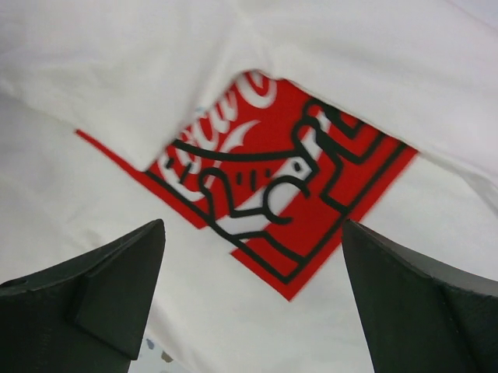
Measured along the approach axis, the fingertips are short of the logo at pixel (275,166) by 101 millimeters.
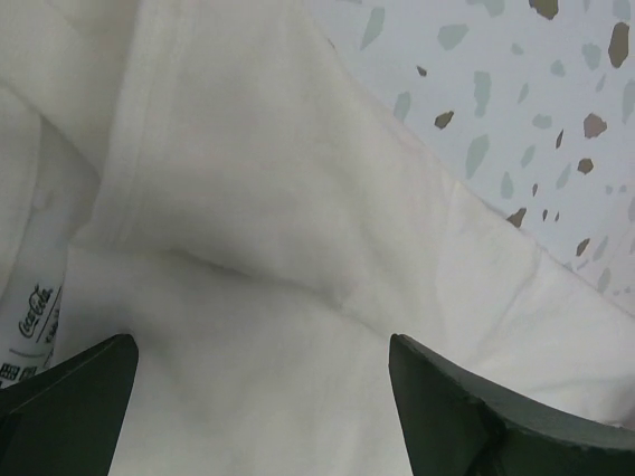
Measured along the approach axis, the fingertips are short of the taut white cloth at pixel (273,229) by 40 millimeters.
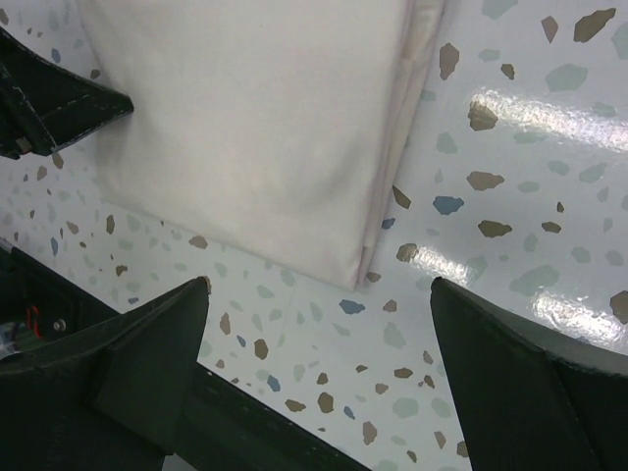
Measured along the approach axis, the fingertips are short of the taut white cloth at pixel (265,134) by 141 millimeters.
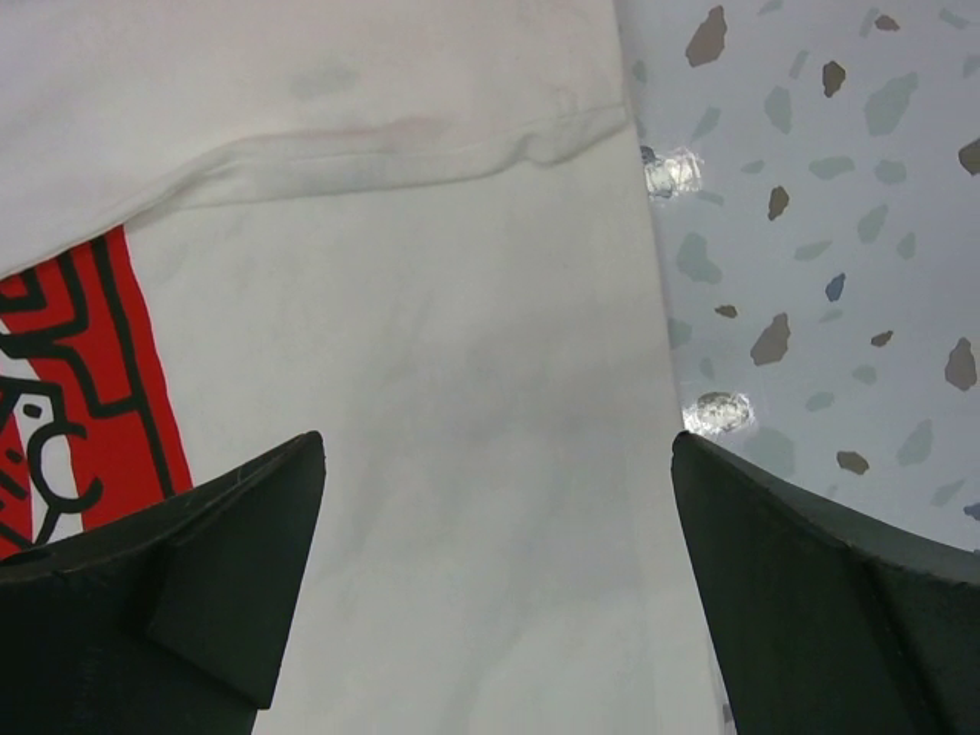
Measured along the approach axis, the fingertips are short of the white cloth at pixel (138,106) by 166 millimeters.
